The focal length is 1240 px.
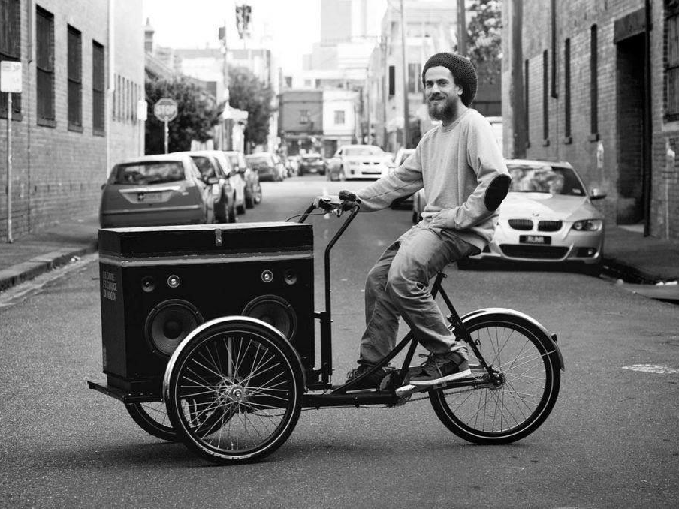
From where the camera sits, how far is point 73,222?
25.0 metres

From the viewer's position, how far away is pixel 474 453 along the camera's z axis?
19.6 feet

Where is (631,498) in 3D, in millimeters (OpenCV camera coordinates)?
(1197, 1003, 5100)

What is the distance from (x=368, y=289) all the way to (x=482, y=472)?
1.05m

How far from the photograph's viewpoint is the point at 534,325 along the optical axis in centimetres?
607

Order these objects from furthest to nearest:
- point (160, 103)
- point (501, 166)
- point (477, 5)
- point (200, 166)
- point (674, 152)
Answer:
point (477, 5) > point (160, 103) > point (200, 166) > point (674, 152) > point (501, 166)

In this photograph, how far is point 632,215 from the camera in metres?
23.3

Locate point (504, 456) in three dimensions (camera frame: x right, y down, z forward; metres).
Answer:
(0.78, 0.96, 5.91)

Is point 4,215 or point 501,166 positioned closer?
point 501,166

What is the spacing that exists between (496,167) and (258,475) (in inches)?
70.0

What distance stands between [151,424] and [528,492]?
1.95 meters

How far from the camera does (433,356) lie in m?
5.94

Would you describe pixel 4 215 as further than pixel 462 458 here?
Yes

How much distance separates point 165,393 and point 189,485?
0.42 meters

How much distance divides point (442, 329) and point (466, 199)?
63 centimetres

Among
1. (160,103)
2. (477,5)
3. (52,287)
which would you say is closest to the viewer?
(52,287)

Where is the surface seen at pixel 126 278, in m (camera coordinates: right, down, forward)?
(-0.97, 0.11, 5.65)

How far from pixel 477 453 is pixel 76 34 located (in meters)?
22.7

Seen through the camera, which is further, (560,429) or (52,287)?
(52,287)

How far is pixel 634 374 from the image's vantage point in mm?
8213

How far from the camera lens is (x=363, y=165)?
46.9 meters

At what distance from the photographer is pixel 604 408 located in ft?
23.3

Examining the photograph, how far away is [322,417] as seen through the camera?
6.84m
